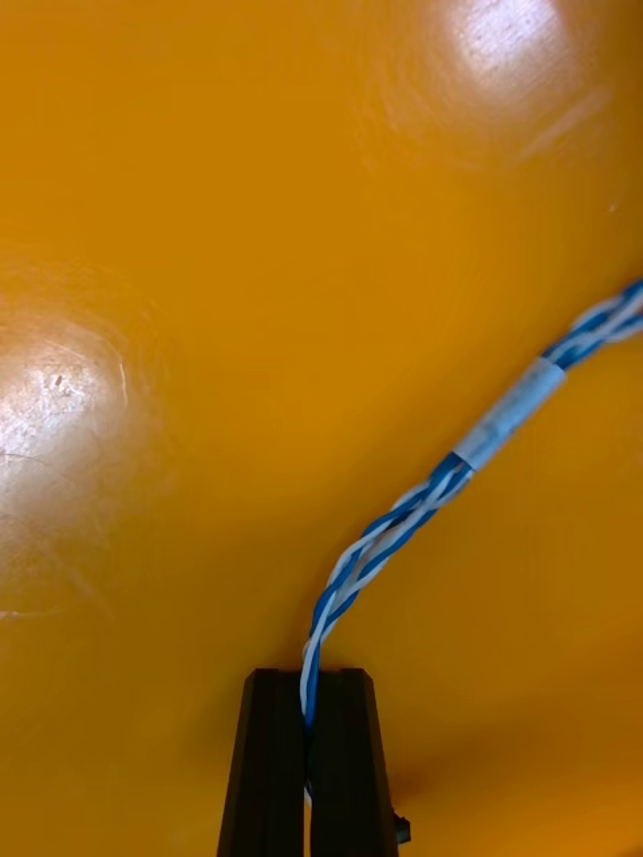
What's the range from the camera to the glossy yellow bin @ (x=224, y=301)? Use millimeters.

86 mm.

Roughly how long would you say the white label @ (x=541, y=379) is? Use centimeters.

2.2 cm.

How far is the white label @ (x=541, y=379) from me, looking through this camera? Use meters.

0.087 m.

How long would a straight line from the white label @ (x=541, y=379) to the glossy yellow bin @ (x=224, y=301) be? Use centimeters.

5.4 cm.

